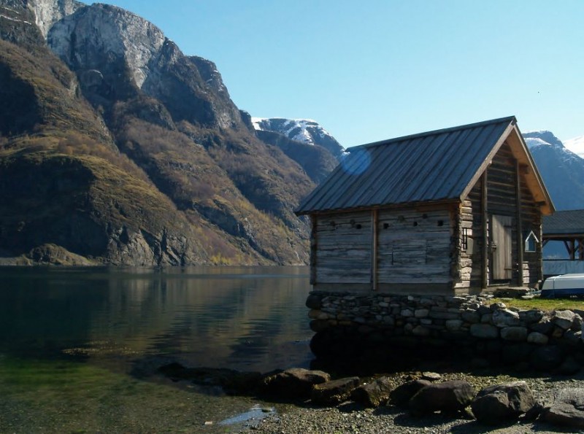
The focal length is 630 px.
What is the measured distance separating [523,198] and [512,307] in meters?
8.96

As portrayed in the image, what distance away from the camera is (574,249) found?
45219 millimetres

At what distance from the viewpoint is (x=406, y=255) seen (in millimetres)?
25250

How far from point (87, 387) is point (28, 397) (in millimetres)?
1949

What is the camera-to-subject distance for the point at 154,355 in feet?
88.2

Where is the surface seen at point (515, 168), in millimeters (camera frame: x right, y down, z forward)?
(9830, -2117, 27750)

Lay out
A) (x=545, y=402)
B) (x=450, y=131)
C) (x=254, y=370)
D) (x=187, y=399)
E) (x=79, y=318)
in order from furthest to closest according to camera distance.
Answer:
(x=79, y=318), (x=450, y=131), (x=254, y=370), (x=187, y=399), (x=545, y=402)

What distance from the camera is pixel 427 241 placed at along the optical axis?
24.6 meters

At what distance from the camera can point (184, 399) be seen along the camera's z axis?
19016 mm

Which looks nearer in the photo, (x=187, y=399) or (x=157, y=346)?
(x=187, y=399)

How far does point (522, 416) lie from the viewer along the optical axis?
14.1 metres

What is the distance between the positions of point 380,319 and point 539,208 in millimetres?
10243

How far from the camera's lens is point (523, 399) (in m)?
14.2

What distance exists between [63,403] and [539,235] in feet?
72.0

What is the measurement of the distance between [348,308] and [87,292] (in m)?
44.3

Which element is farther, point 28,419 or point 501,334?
point 501,334

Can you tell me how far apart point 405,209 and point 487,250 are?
369 centimetres

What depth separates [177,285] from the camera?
3093 inches

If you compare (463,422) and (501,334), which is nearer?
(463,422)

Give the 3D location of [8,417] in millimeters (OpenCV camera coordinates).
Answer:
(-7619, 5393, 16969)

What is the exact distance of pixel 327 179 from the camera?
3038cm

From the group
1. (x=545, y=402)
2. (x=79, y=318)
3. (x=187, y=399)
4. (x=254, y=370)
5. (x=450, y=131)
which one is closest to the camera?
(x=545, y=402)

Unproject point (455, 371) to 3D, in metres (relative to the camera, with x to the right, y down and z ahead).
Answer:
(5.24, 4.97, 20.30)
